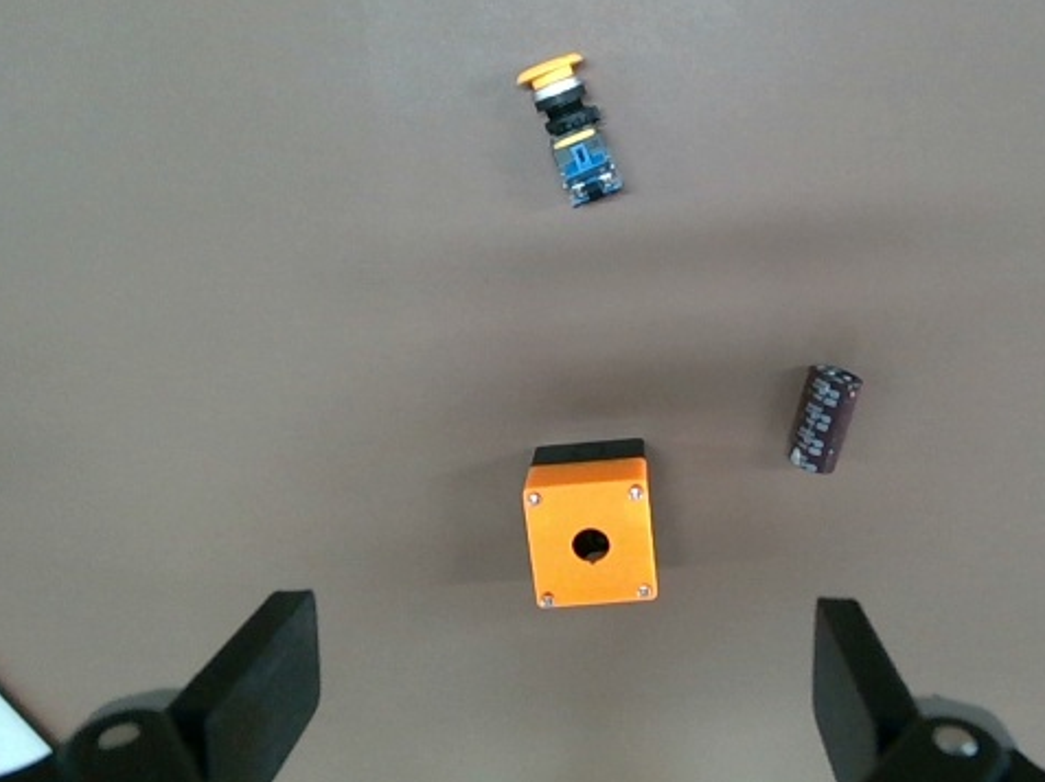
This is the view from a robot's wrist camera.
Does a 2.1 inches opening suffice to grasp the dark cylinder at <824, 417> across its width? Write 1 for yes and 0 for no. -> 1
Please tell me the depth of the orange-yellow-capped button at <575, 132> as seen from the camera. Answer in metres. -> 0.461 metres
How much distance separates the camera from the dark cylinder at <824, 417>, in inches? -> 20.2 inches
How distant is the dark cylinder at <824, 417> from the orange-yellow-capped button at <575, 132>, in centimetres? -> 22.5 centimetres
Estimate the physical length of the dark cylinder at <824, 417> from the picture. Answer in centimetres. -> 7.0 centimetres
